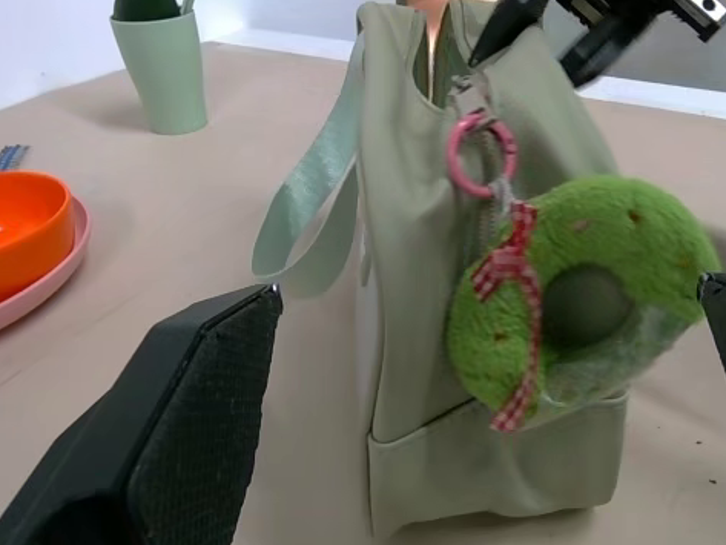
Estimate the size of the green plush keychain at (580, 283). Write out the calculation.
True size ≈ 7.0 cm
Edges: (464, 385), (677, 199)
Size in pixels = √((677 - 464)² + (385 - 199)²) = 283 px
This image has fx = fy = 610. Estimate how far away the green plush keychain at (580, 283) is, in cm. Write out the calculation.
Depth = focal length × true size / size in pixels = 610 × 7.0 / 283 = 15.1 cm
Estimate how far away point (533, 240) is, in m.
0.149
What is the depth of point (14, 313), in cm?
32.1
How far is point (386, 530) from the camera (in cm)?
20.9
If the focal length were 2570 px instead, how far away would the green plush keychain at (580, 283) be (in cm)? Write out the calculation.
Depth = focal length × true size / size in pixels = 2570 × 7.0 / 283 = 63.6 cm
